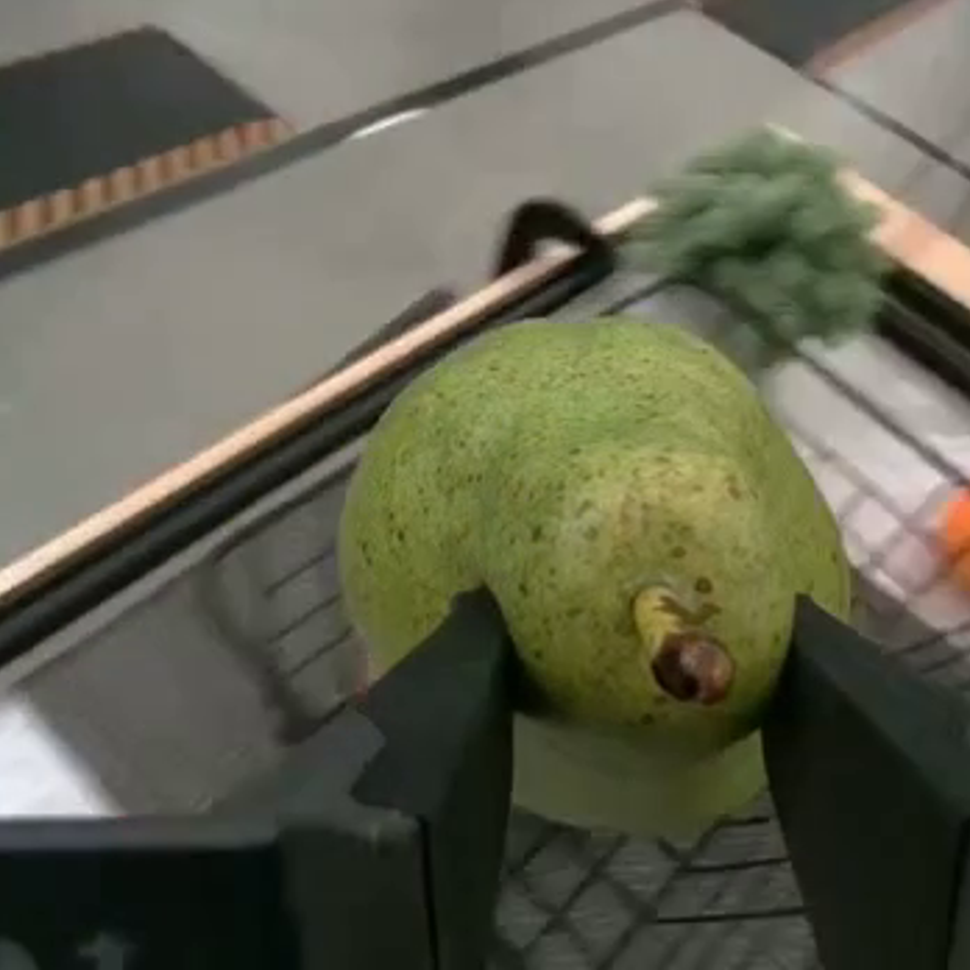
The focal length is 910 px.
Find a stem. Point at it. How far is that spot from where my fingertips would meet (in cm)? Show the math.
Where the fingertips would meet: at (638, 634), depth ≈ 11.0 cm
Stem: at (692, 661), depth ≈ 8.5 cm
Ahead = object depth - fingertip depth = 8.5 - 11.0 = -2.5 cm
Right of the fingertips ≈ 0.3 cm
Down from the fingertips ≈ -0.2 cm
Total distance = √(ahead² + right² + down²) = √((-2.5)² + 0.3² + (-0.2)²) = 2.5 cm
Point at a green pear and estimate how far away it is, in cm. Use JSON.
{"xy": [581, 480], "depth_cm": 9.6}
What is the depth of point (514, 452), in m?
0.111
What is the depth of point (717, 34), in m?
2.648
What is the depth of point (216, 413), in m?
1.472
